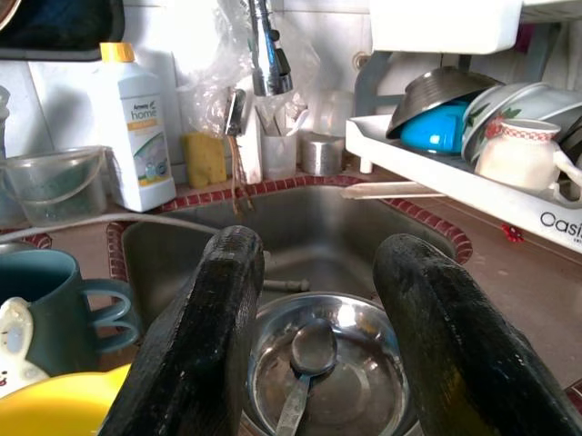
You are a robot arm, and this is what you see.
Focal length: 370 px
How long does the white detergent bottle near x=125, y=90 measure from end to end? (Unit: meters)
Judging from the image, the white detergent bottle near x=125, y=90 is about 0.229 meters long.
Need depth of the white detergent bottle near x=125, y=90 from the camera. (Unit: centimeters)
The estimated depth of the white detergent bottle near x=125, y=90 from the camera is 47.7 centimeters.
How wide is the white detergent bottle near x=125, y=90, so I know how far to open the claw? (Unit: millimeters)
To grasp the white detergent bottle near x=125, y=90, the gripper must open about 89 millimeters.
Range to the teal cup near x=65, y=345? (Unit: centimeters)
Relative to the camera, the teal cup near x=65, y=345 sits at a depth of 22.4 centimeters.
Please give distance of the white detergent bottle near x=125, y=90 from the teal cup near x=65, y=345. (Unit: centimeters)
In the real scene, the white detergent bottle near x=125, y=90 and the teal cup near x=65, y=345 are separated by 36.3 centimeters, point to point.
